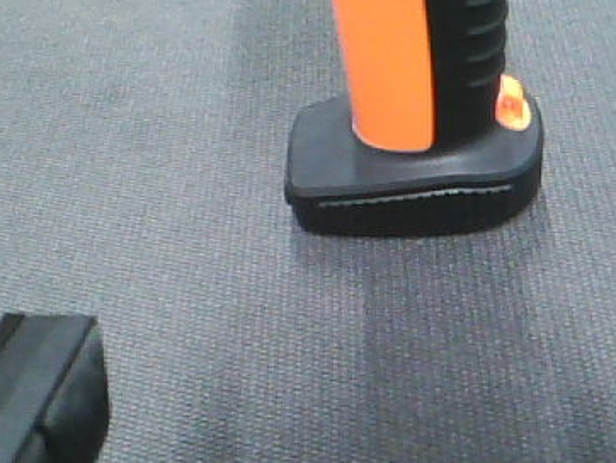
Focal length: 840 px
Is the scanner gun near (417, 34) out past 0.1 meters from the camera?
yes
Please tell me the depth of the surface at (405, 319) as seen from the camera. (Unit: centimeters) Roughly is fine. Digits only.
22
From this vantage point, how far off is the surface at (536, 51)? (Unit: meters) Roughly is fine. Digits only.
0.28
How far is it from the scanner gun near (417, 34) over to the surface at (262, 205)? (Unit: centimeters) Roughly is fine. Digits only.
8
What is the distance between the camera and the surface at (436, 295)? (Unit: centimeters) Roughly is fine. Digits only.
23
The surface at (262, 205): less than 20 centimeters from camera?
no
